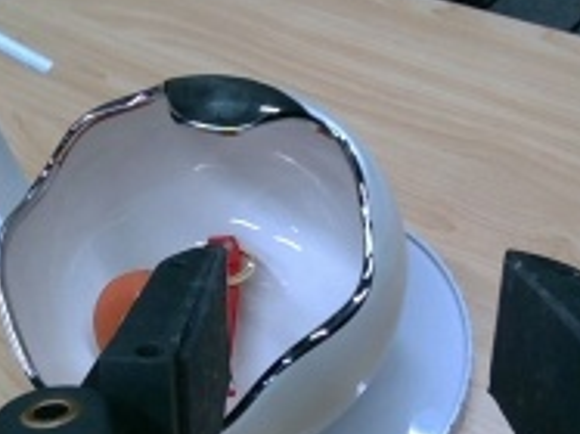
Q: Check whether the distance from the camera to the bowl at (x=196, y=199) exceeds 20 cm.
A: Yes.
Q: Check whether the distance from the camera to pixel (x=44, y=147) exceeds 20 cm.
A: Yes.
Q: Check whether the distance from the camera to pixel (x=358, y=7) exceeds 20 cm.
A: Yes.
